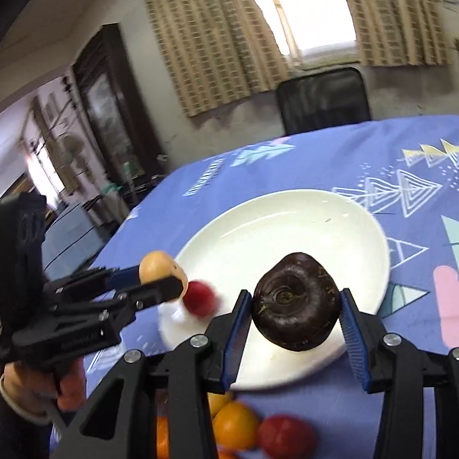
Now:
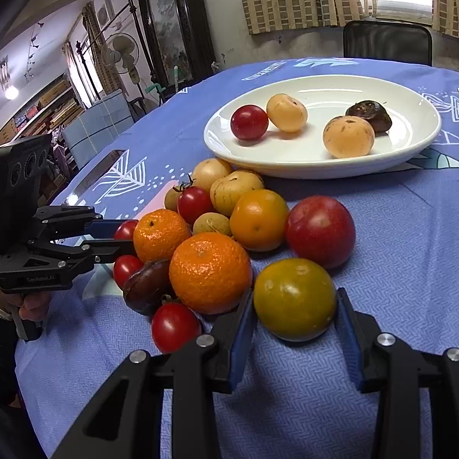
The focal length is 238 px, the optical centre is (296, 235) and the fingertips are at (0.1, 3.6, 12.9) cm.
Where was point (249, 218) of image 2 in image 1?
[227, 435]
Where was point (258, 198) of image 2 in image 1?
[231, 416]
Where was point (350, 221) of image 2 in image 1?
[313, 433]
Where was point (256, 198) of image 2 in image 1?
[230, 416]
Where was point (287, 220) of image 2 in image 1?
[257, 431]
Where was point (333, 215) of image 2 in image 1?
[295, 434]
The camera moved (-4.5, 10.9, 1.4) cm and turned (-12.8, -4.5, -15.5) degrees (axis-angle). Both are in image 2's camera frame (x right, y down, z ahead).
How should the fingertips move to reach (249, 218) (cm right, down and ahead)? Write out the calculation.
In image 1: (227, 435)
Lens distortion: too large to triangulate
Depth: about 13.7 cm
Right of the camera = (x - centre x) * depth / focal length = (249 - 296) * 13.7 / 238 = -2.7 cm
Down from the camera = (y - centre y) * depth / focal length = (218 - 235) * 13.7 / 238 = -1.0 cm
Offset = (right, down, depth) - fingertips = (-2.7, -1.0, 13.7) - (0.1, 3.6, 12.9) = (-2.8, -4.6, 0.8) cm
Between the fingers? no
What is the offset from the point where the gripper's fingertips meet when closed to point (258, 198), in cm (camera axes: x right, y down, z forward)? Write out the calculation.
In image 1: (231, 416)
Lens distortion: too large to triangulate
Depth: about 14.2 cm
Right of the camera = (x - centre x) * depth / focal length = (258 - 296) * 14.2 / 238 = -2.3 cm
Down from the camera = (y - centre y) * depth / focal length = (198 - 235) * 14.2 / 238 = -2.2 cm
Offset = (right, down, depth) - fingertips = (-2.3, -2.2, 14.2) - (0.1, 3.6, 12.9) = (-2.4, -5.8, 1.3) cm
Between the fingers? no
